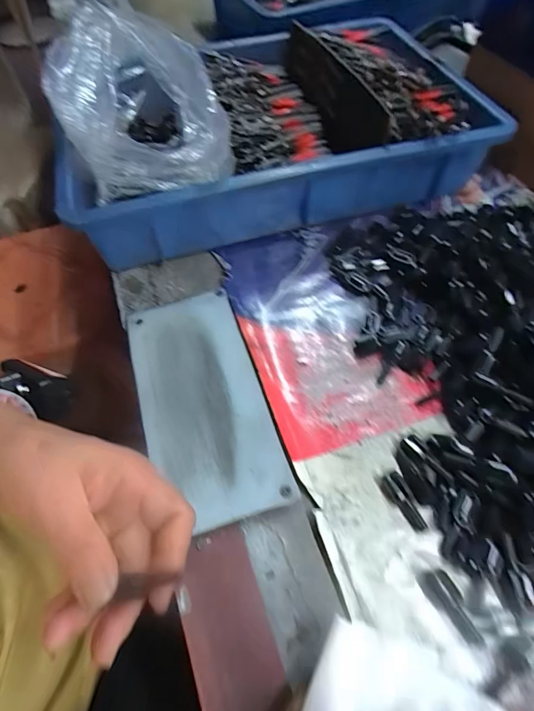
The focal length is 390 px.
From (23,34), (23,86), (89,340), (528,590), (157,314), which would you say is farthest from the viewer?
(23,86)

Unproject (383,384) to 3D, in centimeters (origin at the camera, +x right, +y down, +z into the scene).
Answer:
(9.6, 2.4, 32.3)

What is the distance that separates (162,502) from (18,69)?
1.323 metres

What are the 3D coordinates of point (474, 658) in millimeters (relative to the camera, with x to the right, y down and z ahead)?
(119, 174, 226)

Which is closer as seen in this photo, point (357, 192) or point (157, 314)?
point (157, 314)

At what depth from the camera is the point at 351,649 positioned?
20.7 cm

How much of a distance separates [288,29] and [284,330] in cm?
45.0

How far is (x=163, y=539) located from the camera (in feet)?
0.657

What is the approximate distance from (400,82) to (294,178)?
0.175 m

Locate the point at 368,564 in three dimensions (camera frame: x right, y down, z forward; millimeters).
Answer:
(66, 135, 253)

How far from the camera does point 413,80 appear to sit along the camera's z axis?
413 millimetres

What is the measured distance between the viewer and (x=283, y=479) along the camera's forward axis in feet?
0.911

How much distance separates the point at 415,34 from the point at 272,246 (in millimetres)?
453

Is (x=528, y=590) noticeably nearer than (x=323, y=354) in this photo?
Yes

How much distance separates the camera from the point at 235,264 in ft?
1.291

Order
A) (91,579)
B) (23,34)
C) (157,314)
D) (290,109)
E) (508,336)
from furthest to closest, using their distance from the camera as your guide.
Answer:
1. (23,34)
2. (290,109)
3. (157,314)
4. (508,336)
5. (91,579)

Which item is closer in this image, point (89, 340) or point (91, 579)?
point (91, 579)

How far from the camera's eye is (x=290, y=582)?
0.250m

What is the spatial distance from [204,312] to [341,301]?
0.129 meters

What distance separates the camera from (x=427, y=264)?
364 mm

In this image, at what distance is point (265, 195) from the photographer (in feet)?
1.197

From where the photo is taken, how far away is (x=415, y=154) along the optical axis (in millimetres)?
369

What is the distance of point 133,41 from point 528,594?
0.571m
